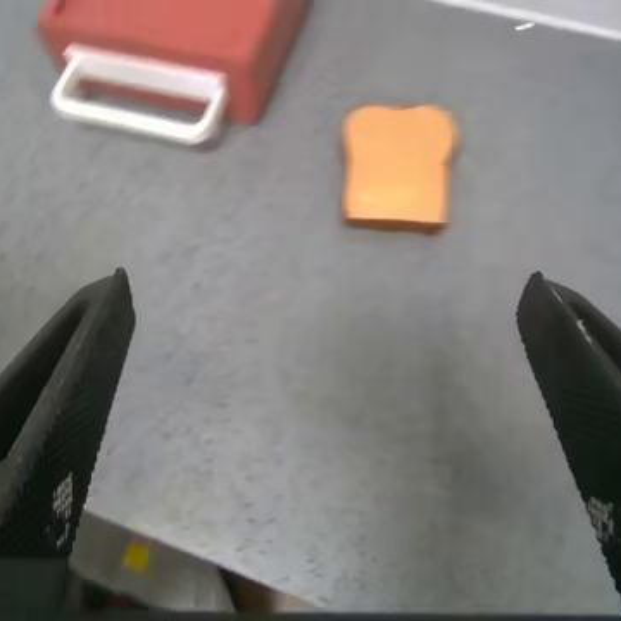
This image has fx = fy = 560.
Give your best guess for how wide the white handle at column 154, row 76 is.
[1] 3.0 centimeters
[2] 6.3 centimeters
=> [2]
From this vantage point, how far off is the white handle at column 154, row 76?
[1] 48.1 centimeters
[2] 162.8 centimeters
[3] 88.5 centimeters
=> [1]
